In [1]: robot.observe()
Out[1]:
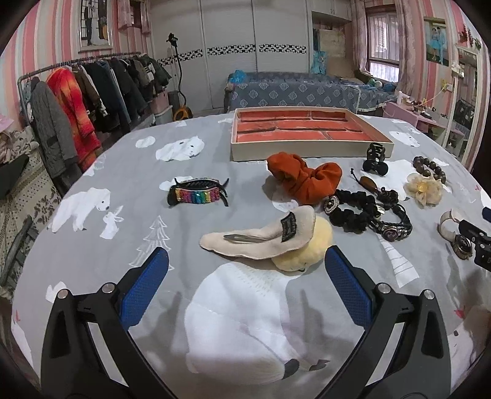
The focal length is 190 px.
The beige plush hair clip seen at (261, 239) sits 17 centimeters from the camera.
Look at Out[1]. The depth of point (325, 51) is 264 centimeters.
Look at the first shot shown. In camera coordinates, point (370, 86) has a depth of 195 centimeters.
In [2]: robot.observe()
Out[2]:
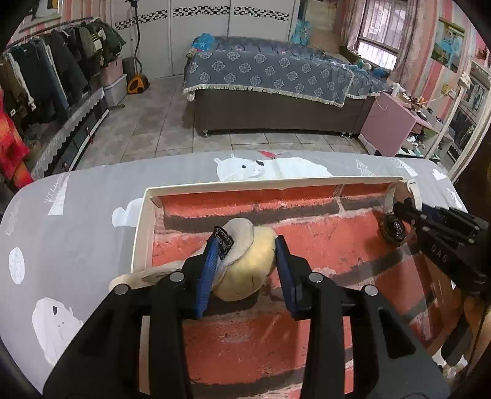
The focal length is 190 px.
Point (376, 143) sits 150 centimeters from the camera.
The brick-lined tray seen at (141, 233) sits 14 centimeters from the camera.
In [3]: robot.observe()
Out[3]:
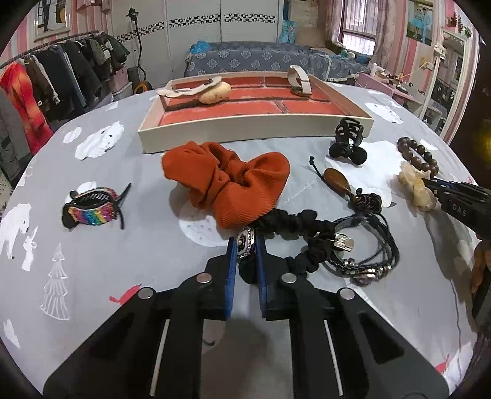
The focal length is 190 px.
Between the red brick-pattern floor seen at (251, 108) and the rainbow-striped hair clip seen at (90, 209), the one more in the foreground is the rainbow-striped hair clip.
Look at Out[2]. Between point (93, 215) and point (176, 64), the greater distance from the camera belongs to point (176, 64).
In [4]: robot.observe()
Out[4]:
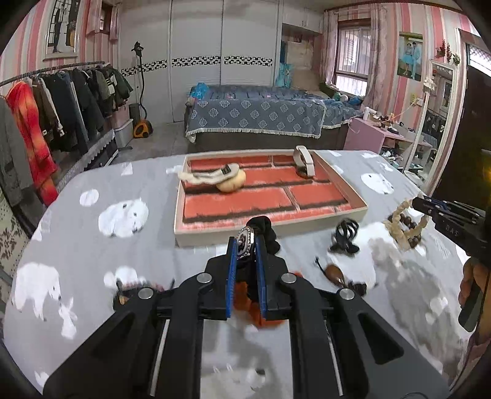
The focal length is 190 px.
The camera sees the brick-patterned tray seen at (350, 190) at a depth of 34 centimeters.
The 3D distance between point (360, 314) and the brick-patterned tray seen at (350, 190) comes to 35 centimeters.
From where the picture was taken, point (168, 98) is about 290 centimeters away.
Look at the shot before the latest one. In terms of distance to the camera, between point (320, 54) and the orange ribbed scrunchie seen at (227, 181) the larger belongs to point (320, 54).
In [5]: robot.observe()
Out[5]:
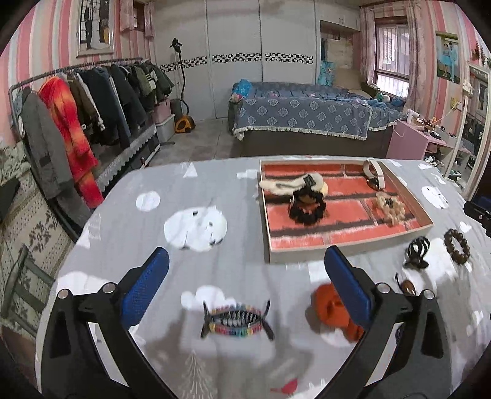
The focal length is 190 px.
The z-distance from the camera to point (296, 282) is 22 centimeters.
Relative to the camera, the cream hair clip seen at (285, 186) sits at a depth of 34 centimeters.
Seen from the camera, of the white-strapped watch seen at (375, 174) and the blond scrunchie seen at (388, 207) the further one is the white-strapped watch.
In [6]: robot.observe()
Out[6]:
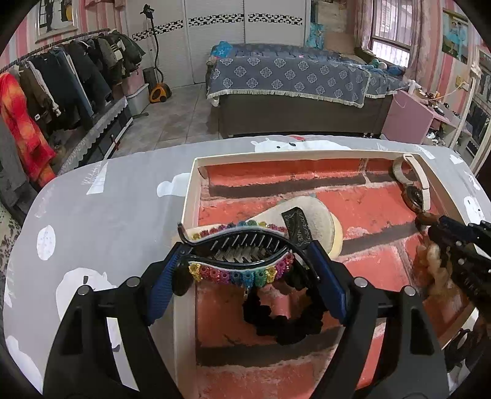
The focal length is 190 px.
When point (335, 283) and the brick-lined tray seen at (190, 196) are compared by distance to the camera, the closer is point (335, 283).
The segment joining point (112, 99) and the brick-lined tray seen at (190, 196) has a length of 233 centimeters.
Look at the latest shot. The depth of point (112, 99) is 158 centimeters.
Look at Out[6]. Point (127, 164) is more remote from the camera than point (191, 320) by 13 centimeters.
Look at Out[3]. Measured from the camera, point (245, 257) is 11 centimeters away.
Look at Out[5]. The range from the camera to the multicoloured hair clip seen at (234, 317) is 18 centimeters.
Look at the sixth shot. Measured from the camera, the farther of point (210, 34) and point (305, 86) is point (210, 34).
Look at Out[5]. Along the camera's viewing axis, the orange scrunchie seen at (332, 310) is 15 centimeters out.
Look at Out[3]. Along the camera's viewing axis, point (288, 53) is 125 centimeters out.
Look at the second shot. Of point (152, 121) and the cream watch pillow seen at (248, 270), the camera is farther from point (152, 121).
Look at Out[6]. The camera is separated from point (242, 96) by 123 centimeters.
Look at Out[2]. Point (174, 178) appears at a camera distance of 21 centimeters.
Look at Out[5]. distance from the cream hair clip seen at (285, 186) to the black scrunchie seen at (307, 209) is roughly 6 centimeters
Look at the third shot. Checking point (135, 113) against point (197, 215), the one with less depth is point (197, 215).
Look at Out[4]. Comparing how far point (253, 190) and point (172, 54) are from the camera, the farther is point (172, 54).
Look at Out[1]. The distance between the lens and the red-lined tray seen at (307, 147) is 30 centimeters.
